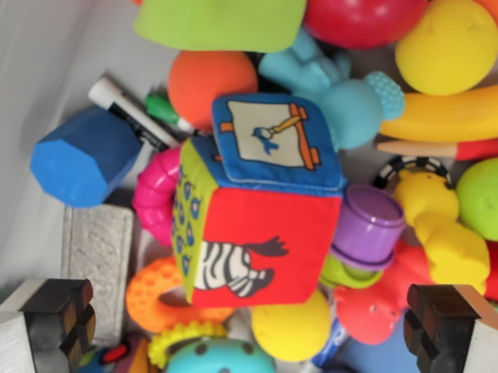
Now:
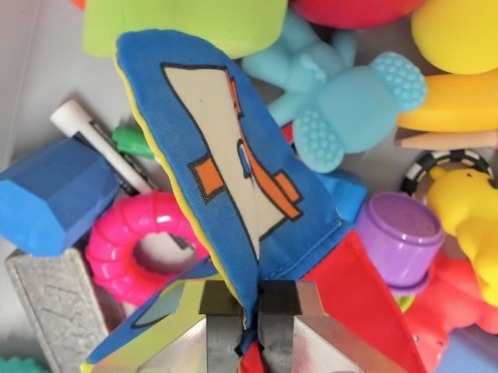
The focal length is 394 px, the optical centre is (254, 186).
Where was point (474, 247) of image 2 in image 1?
[426, 234]
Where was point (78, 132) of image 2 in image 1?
[114, 102]
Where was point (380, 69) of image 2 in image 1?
[372, 83]
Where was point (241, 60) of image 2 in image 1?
[259, 62]
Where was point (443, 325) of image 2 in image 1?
[398, 301]
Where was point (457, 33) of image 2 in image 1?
[432, 62]
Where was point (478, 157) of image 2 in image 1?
[439, 164]
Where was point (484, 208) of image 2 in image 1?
[438, 205]
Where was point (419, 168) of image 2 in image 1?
[390, 168]
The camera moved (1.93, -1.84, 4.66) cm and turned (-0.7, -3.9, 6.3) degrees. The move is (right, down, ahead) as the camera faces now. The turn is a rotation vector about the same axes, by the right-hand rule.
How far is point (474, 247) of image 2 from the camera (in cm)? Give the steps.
In image 1: (426, 234)
Lens distortion: small
Corrected for the turn = (426, 234) rotated by (0.7, 3.9, -6.3) degrees = (463, 209)
Parallax in y = 209 − 247 = -38 px
Pixels from centre = 209 − 186 = 23 px
Depth = (focal length × move down − pixels from centre × move ahead) / parallax = (394 × (-1.84) − 23 × 4.66) / (-38) = (-724.96 − 107.18) / (-38) = -832.14 / (-38) = 21.9 cm
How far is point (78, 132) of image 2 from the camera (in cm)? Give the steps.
In image 1: (114, 102)
Lens distortion: small
Corrected for the turn = (114, 102) rotated by (0.7, 3.9, -6.3) degrees = (135, 113)
Parallax in x = 135 − 78 = 57 px
Pixels from centre = 135 − 254 = -119 px
Depth = (focal length × move right − pixels from centre × move ahead) / parallax = (394 × 1.93 − (-119) × 4.66) / 57 = (760.42 − (-554.54)) / 57 = 1314.96 / 57 = 23.1 cm
